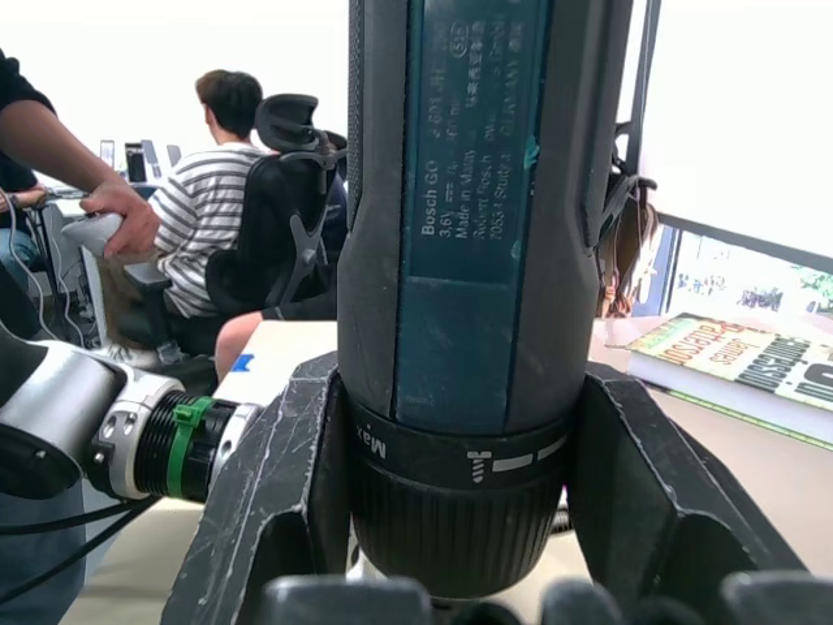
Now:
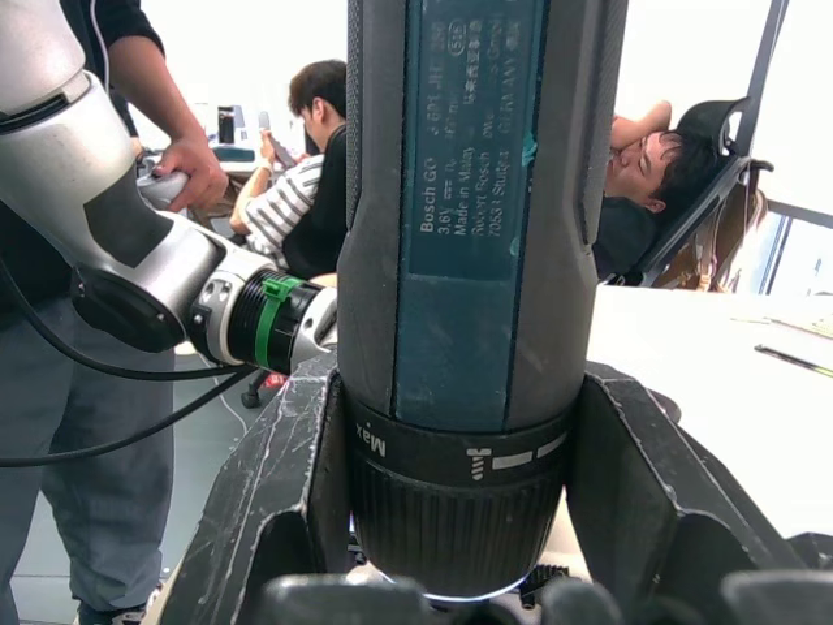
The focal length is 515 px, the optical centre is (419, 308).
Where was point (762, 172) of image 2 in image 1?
[648, 189]
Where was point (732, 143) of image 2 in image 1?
[621, 163]
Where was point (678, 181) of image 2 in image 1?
hidden
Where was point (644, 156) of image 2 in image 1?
hidden
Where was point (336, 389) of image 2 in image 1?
on the gripper
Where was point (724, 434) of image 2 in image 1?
hidden
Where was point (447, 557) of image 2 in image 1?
on the gripper
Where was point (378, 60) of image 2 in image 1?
on the gripper
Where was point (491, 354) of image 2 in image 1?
moved
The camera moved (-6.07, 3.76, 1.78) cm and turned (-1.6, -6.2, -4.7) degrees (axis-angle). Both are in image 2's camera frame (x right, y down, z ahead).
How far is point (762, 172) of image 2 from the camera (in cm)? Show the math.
Same point in image 1: (648, 189)
Lens distortion: small
With the camera's turn undone = (648, 189) rotated by (1.6, 6.2, 4.7) degrees = (731, 189)
Disparity in x = 731 - 762 = -31 px
Pixels from centre = 731 - 419 = 312 px
Depth = (focal length * move right - pixels from centre * move ahead) / disparity = (515 * (-6.07) - 312 * 1.78) / (-31) = (-3126.05 - 555.36) / (-31) = -3681.41 / (-31) = 118.8 cm
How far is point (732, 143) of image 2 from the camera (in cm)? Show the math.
Same point in image 1: (621, 163)
Lens distortion: small
With the camera's turn undone = (621, 163) rotated by (1.6, 6.2, 4.7) degrees = (703, 160)
Disparity in x = 703 - 732 = -29 px
Pixels from centre = 703 - 419 = 284 px
Depth = (focal length * move right - pixels from centre * move ahead) / disparity = (515 * (-6.07) - 284 * 1.78) / (-29) = (-3126.05 - 505.52) / (-29) = -3631.57 / (-29) = 125.2 cm
